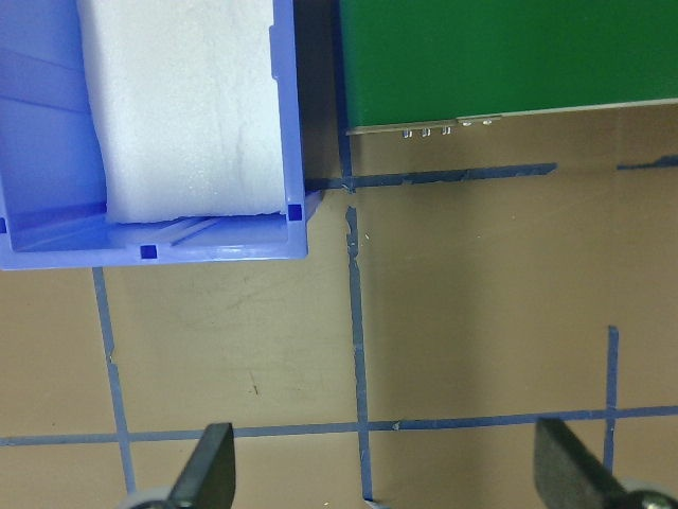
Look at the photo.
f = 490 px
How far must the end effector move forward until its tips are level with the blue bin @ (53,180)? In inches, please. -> Still 8.1 inches.
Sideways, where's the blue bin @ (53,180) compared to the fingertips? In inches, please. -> Should be 8.8 inches left.
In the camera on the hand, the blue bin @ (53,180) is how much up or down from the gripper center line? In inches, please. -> Estimate: 3.5 inches up.
